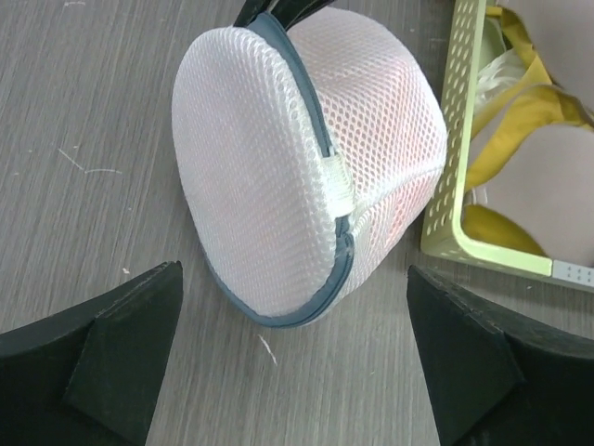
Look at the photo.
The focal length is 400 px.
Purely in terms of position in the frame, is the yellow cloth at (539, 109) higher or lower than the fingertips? The yellow cloth at (539, 109) is higher in the frame.
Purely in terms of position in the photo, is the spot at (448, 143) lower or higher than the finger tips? In the photo, the spot at (448, 143) appears higher than the finger tips.
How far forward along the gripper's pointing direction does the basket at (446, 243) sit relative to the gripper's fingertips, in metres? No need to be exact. Approximately 0.08 m.
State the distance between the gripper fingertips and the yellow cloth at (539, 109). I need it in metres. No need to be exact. Around 0.28 m to the yellow cloth at (539, 109).
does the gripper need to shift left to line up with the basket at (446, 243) No.
